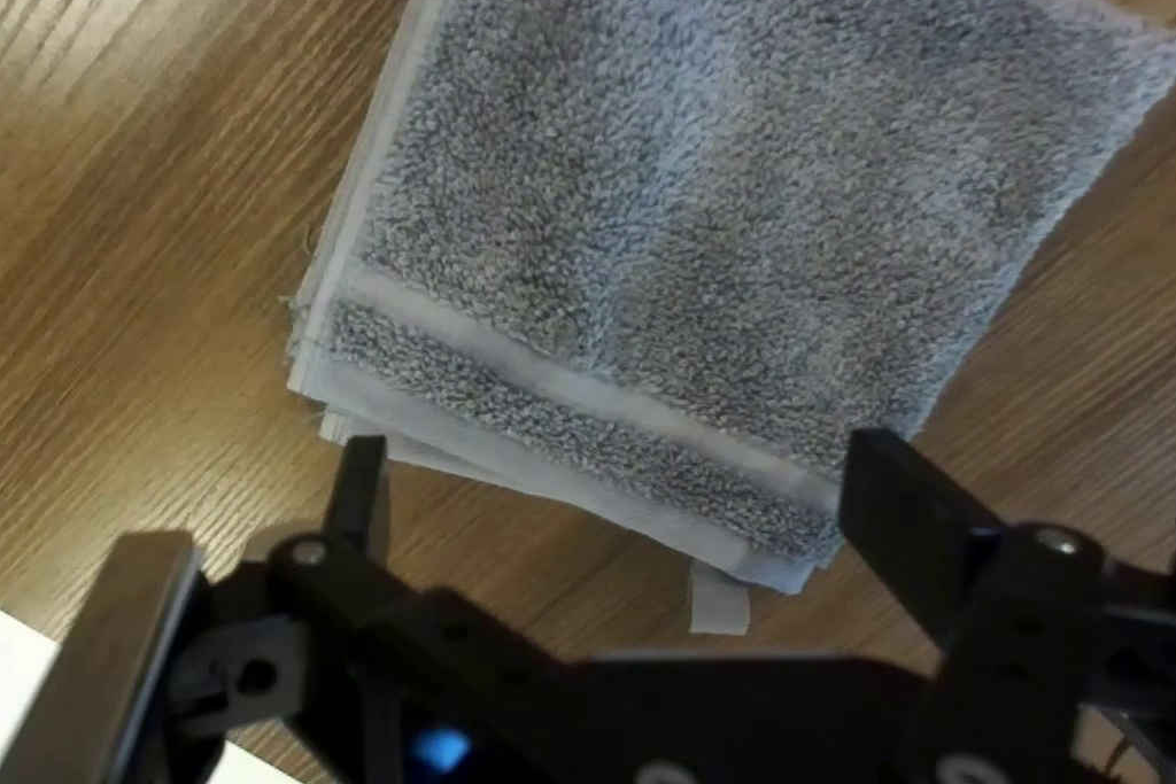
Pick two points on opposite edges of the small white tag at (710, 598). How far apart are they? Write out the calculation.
Physical size ~ 1.9 cm
Opposite edges: (688, 598), (749, 598)
Size in the image = 749 - 688 = 61 px
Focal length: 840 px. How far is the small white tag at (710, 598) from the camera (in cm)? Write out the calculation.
Depth = focal length * physical size / size in the image = 840 * 1.9 / 61 = 26.2 cm
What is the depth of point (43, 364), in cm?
24.8
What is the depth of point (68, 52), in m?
0.21
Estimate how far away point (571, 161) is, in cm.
21.0
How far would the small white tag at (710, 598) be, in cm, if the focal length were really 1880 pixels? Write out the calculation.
Depth = focal length * physical size / size in the image = 1880 * 1.9 / 61 = 58.6 cm
